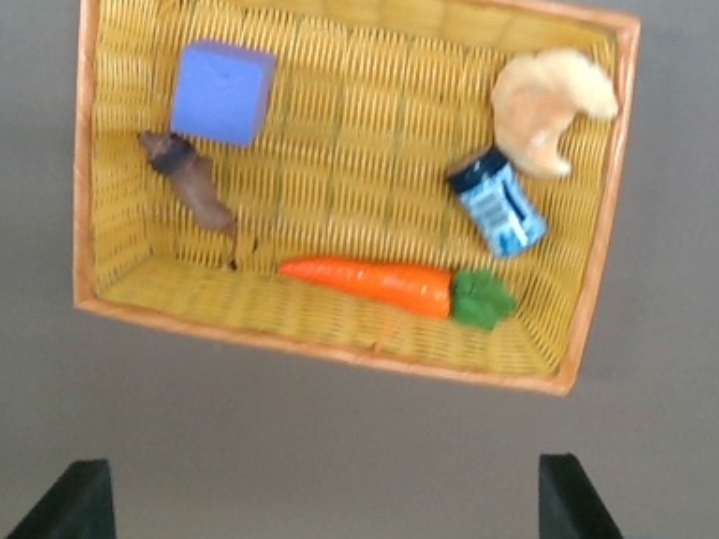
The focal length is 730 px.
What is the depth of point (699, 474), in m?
0.618
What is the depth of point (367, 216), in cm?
58.6
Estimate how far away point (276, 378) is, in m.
0.618
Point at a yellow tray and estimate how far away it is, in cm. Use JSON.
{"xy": [111, 145], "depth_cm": 54.4}
